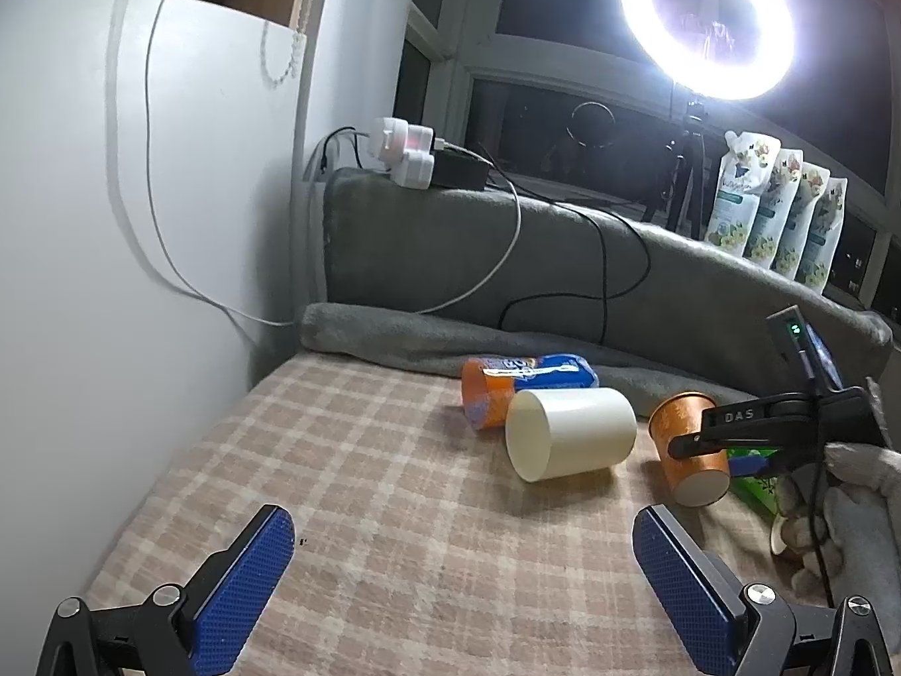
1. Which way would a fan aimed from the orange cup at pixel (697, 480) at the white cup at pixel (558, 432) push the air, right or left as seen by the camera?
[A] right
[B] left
[B] left
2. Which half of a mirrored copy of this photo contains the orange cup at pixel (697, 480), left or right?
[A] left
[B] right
[A] left
